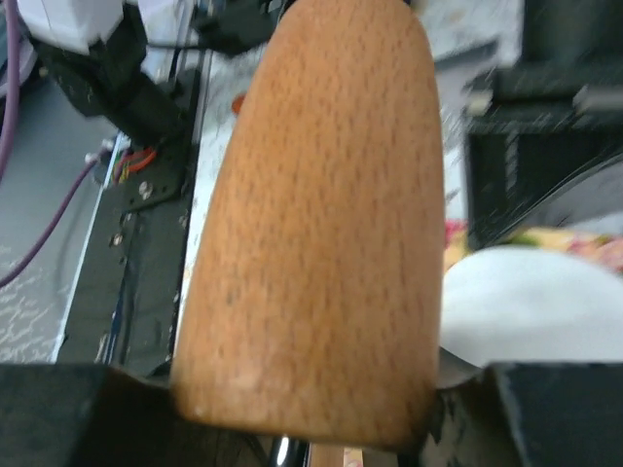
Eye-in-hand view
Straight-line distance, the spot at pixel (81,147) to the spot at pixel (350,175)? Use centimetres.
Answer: 57.1
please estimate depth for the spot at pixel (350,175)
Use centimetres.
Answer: 6.3
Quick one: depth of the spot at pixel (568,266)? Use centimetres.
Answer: 22.0
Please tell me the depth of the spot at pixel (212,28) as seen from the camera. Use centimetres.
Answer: 45.9
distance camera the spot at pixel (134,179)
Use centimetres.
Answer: 43.8
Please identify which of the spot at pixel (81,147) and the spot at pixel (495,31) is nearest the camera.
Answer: spot at pixel (495,31)
